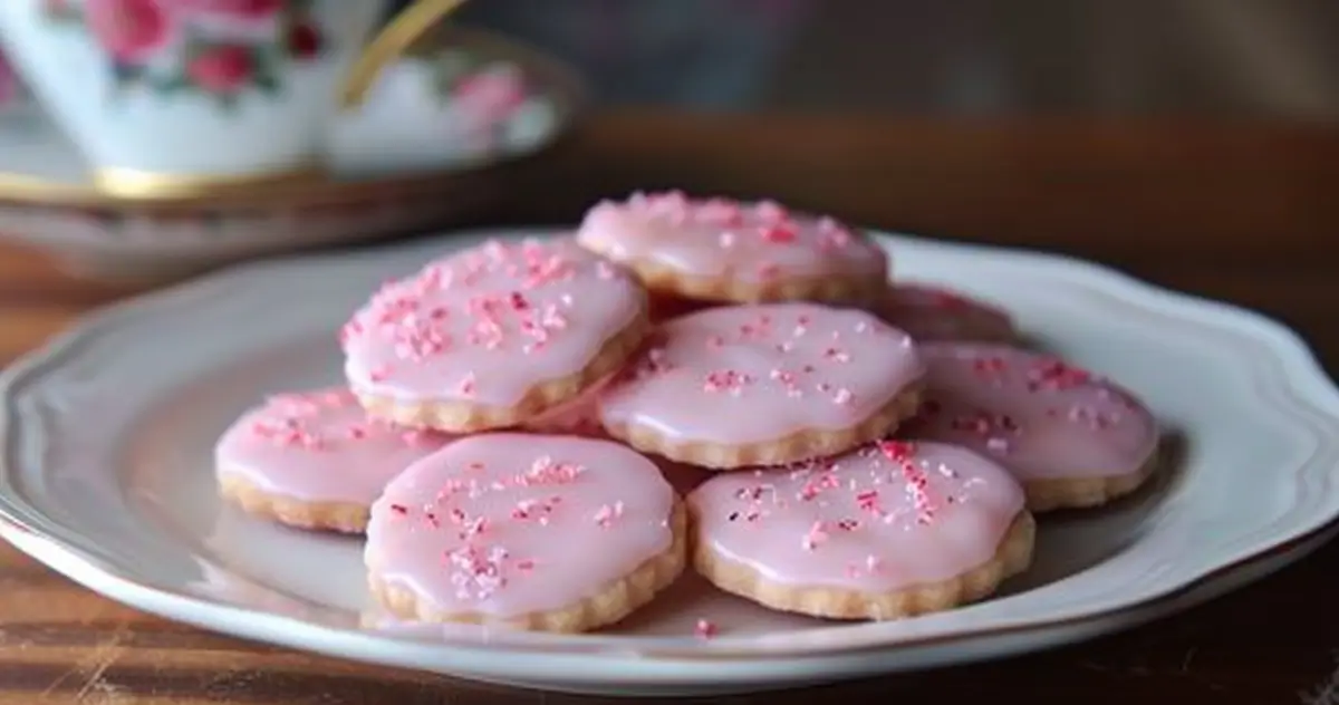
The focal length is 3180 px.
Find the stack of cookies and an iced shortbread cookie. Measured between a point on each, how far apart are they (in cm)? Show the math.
Stack of cookies: at (685, 427), depth ≈ 57.2 cm
Iced shortbread cookie: at (865, 532), depth ≈ 55.1 cm
Gap across the image ≈ 3.6 cm
Depth gap = 57.2 − 55.1 = 2.1 cm
Total distance = √(gap across the image² + depth gap²) = √(3.6² + 2.1²) = 4.2 cm
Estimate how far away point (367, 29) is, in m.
0.796
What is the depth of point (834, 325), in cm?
60.6
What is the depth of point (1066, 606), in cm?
51.9
